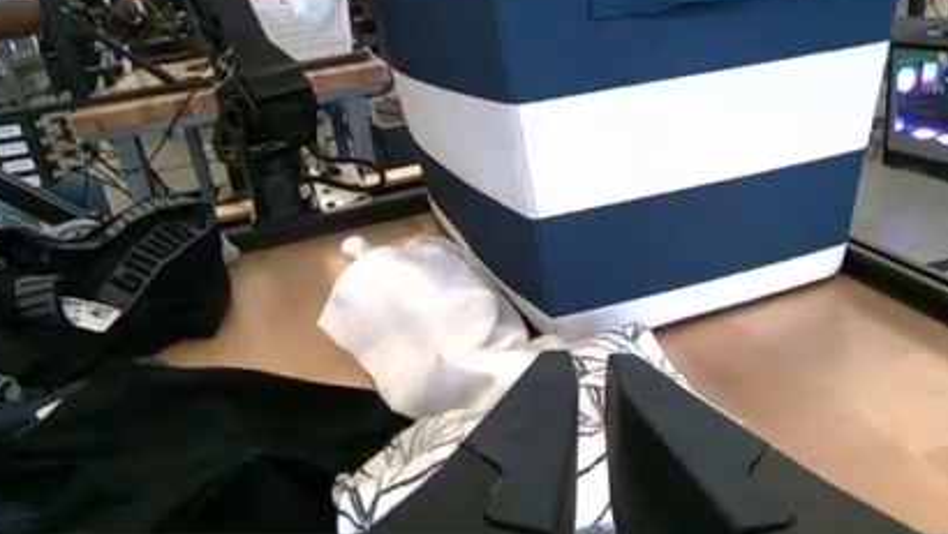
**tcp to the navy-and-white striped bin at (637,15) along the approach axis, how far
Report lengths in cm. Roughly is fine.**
32 cm

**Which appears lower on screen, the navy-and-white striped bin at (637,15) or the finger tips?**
the finger tips

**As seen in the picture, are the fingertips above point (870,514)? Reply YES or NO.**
YES

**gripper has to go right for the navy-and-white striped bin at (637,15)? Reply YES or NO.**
YES

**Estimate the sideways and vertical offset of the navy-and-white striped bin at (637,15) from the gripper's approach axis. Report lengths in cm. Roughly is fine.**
right 5 cm, up 4 cm

